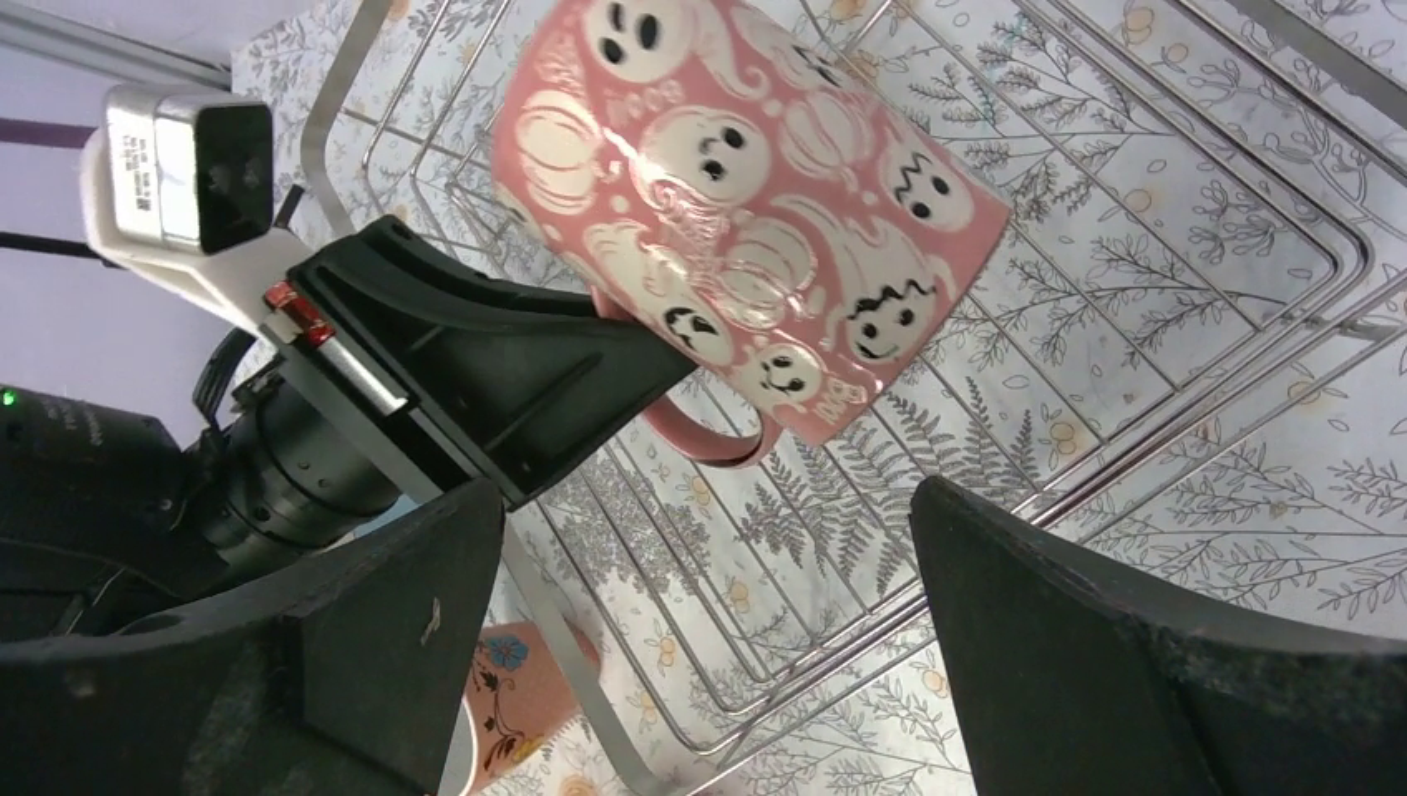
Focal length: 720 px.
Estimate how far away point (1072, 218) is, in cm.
28.8
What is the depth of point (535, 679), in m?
0.38
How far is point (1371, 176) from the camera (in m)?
0.24
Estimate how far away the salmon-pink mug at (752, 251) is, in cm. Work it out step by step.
Actual size ~ 11.3 cm
Edges: (519, 67), (902, 370)
Size in the image = sqrt((902 - 519)**2 + (370 - 67)**2) = 488 px
Distance = focal length * actual size / size in the image = 720 * 11.3 / 488 = 16.7 cm
